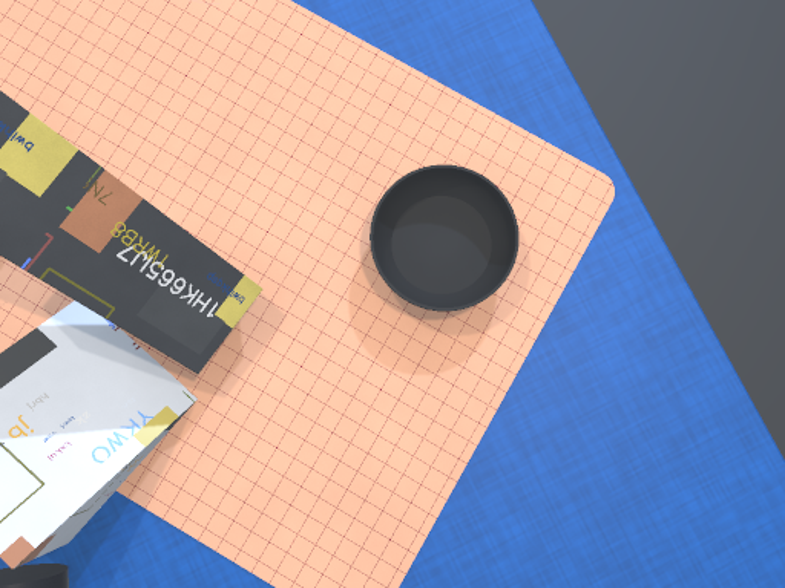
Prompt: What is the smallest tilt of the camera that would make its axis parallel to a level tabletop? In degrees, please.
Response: ~82 degrees

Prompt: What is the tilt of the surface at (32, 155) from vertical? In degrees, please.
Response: ~46 degrees

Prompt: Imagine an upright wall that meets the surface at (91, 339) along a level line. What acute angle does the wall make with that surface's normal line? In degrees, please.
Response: ~31 degrees

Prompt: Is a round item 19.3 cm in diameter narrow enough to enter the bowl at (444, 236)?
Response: No

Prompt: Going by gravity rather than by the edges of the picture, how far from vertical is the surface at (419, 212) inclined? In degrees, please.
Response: ~89 degrees

